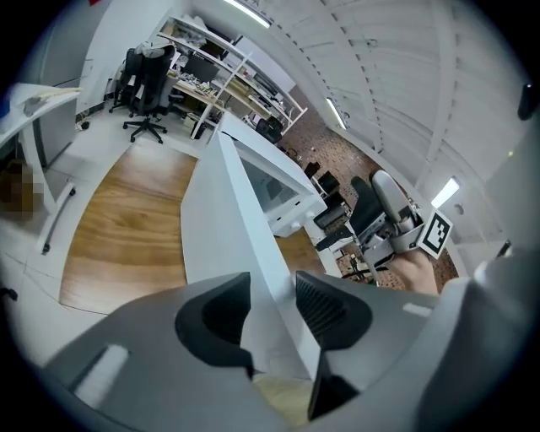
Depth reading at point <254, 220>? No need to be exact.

11cm

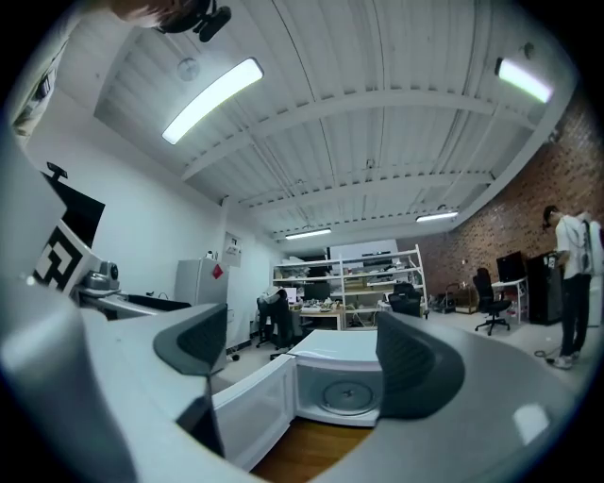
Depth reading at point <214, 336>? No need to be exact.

6cm

